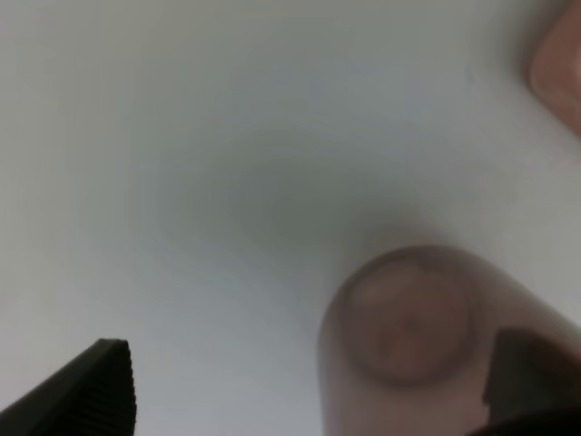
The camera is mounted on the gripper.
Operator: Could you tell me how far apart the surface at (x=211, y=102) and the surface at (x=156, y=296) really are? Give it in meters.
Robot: 0.063 meters
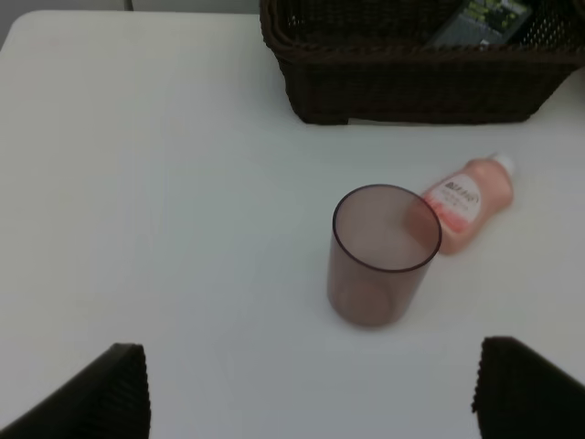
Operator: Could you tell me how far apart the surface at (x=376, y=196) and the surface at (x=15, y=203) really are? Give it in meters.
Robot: 0.299 meters
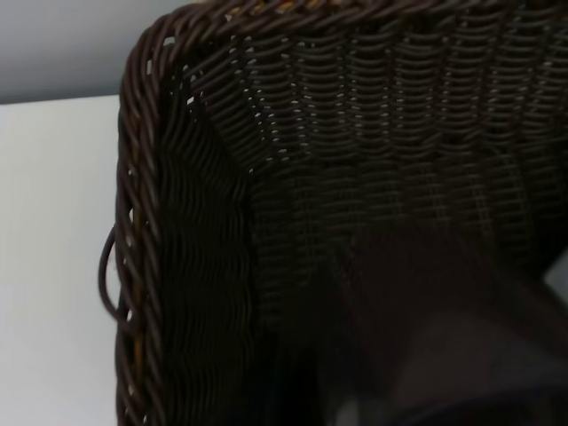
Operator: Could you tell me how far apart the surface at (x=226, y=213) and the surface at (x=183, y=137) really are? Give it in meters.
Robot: 0.048 meters
